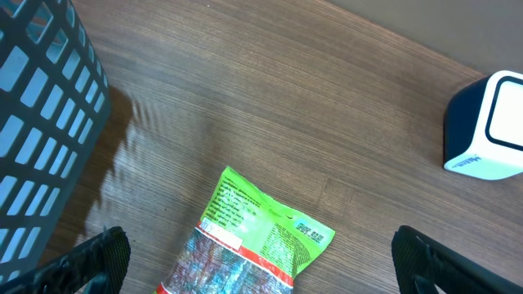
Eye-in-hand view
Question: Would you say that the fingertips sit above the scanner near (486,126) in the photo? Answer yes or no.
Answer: No.

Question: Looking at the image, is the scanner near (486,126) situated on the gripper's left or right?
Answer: Right.

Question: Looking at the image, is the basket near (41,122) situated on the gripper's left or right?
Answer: Left.

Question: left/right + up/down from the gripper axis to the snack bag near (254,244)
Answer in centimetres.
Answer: 0.7 centimetres left, 13.5 centimetres down.

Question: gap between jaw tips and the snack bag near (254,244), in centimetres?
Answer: 18.6 centimetres.

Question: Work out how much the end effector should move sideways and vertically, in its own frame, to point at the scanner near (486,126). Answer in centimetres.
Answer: 27.6 centimetres right, 4.7 centimetres down.

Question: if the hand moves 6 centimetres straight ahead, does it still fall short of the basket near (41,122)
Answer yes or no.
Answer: Yes.

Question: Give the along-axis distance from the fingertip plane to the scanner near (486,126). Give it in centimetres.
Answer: 23.1 centimetres.

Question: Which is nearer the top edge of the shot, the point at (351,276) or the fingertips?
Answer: The fingertips.

